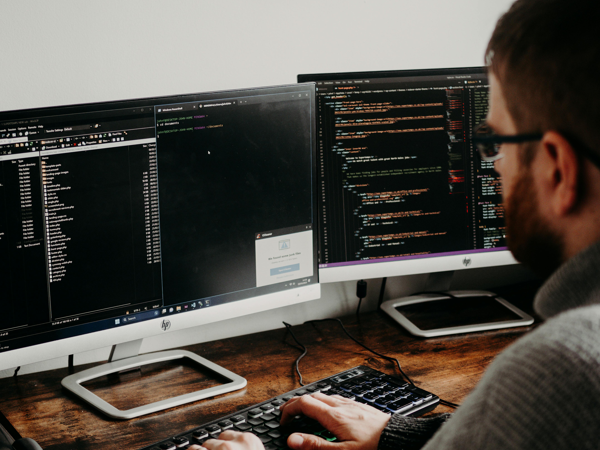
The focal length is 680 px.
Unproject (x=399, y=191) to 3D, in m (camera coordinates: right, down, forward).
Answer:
(0.22, -0.07, 1.48)

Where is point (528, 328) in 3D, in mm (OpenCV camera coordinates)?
(511, 231, 1512)

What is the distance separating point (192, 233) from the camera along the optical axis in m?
1.22

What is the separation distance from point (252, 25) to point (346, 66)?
0.85 feet

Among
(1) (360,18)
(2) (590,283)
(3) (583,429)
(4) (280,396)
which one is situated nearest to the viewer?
(3) (583,429)

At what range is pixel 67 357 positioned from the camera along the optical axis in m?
1.33

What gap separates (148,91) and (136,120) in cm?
28

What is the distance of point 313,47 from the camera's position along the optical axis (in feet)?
5.12

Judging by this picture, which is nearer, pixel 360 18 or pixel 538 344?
pixel 538 344

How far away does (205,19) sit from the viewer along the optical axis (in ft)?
4.67

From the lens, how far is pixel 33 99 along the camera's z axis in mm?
1275

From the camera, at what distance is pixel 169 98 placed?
1153mm

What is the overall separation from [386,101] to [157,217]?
562 mm

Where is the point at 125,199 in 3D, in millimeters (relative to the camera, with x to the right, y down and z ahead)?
(-293, -43, 1139)

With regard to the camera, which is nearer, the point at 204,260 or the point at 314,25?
the point at 204,260

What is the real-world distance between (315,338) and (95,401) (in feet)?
1.66

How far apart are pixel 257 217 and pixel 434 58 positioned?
73 centimetres

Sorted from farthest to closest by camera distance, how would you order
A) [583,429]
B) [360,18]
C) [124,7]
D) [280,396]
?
[360,18]
[124,7]
[280,396]
[583,429]

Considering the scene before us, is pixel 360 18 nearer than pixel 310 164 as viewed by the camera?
No

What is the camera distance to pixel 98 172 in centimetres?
111

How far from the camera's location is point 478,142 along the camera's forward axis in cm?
80

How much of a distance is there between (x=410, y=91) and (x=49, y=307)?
0.85m

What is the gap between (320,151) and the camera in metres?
1.41
